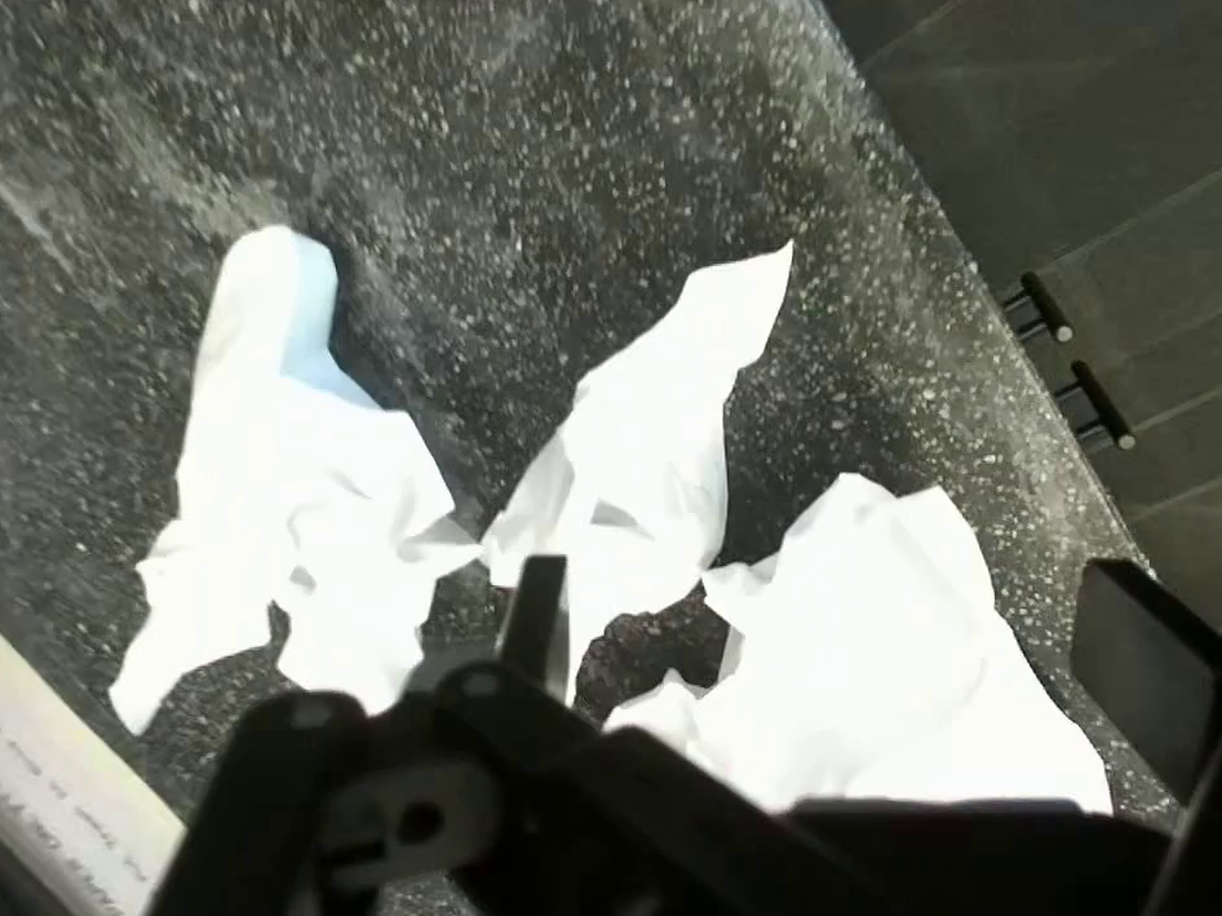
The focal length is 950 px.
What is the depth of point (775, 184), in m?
0.305
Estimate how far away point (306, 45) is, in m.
0.324
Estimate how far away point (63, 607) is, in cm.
45.3
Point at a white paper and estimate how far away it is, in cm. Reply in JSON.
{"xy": [621, 491], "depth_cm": 31.1}
